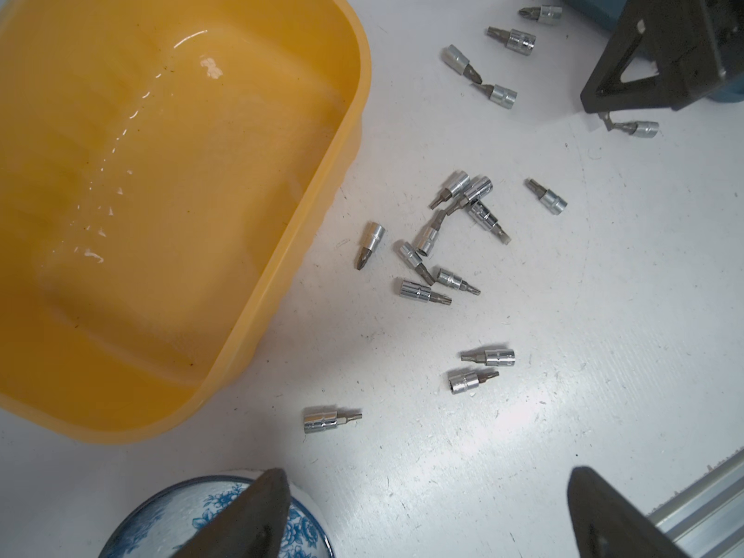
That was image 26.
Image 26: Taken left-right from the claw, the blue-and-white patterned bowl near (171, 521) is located 125 millimeters to the left.
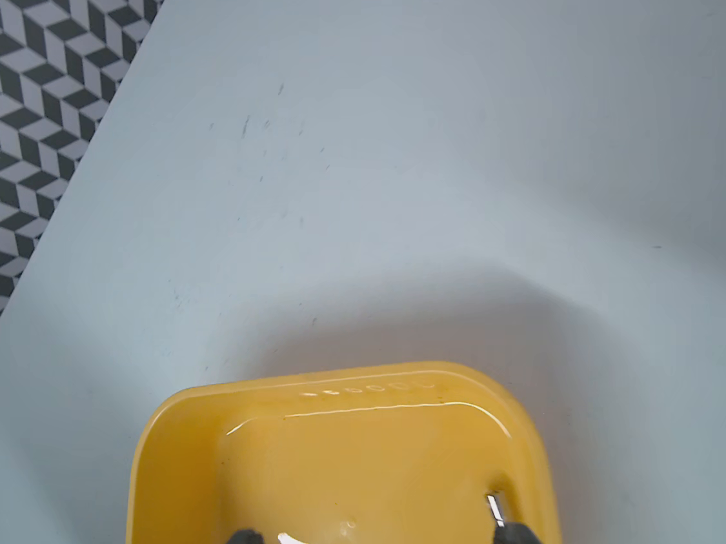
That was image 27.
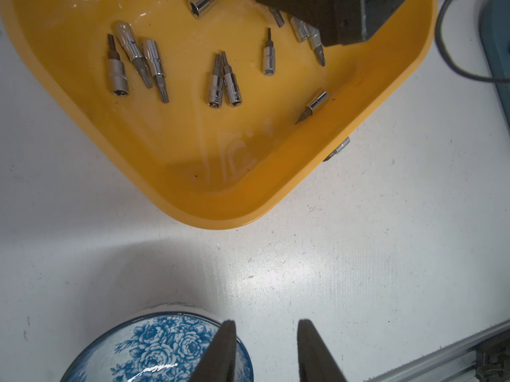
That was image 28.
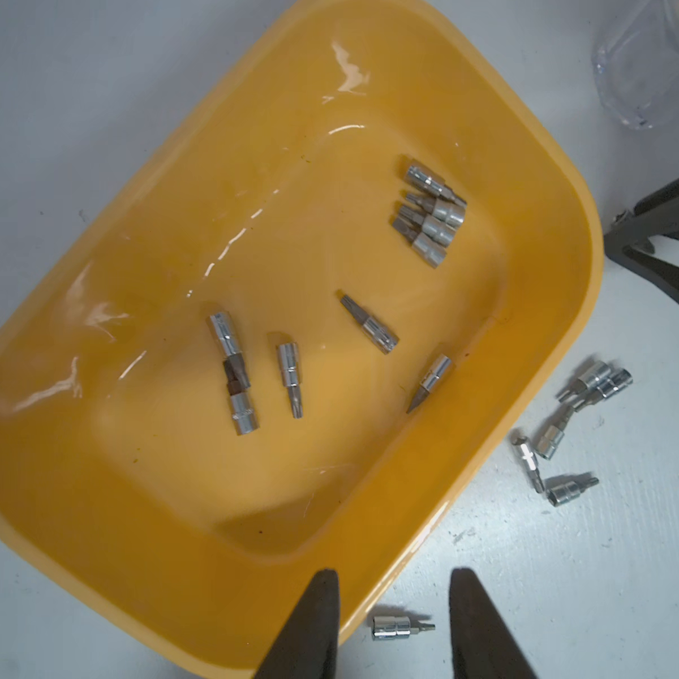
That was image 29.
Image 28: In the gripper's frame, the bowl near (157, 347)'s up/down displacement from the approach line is 85 millimeters down.
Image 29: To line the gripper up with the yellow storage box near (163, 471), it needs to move 102 millimeters to the left.
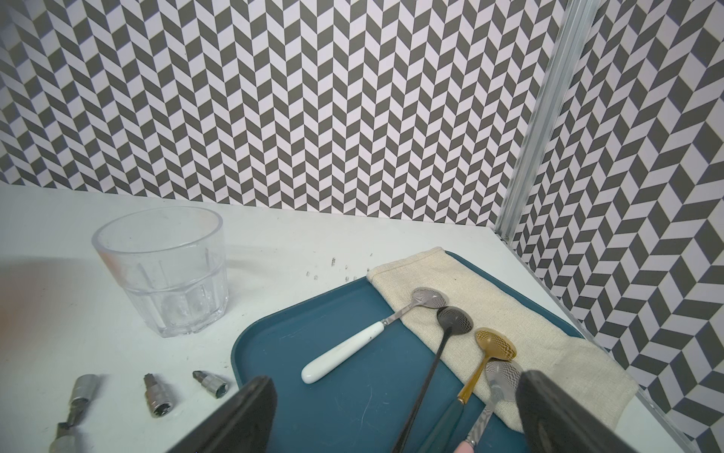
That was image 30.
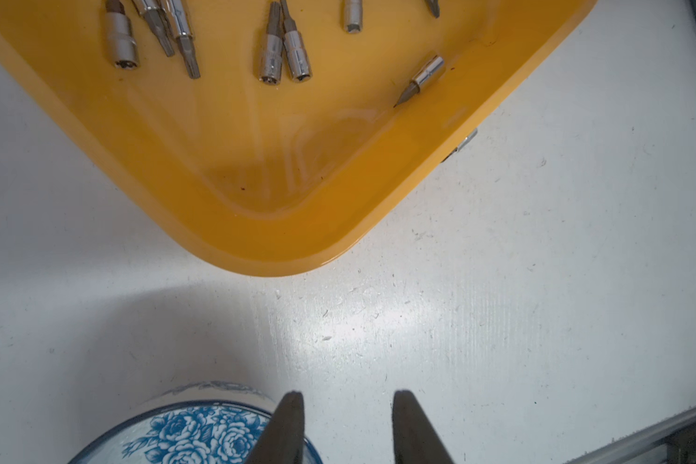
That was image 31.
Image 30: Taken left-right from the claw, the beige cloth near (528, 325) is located 172 millimeters to the right.
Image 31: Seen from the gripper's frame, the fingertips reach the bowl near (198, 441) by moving 63 millimeters to the left, 80 millimeters down and 30 millimeters forward.
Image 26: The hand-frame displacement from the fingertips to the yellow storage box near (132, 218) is 181 millimeters to the left, 33 millimeters up and 146 millimeters forward.
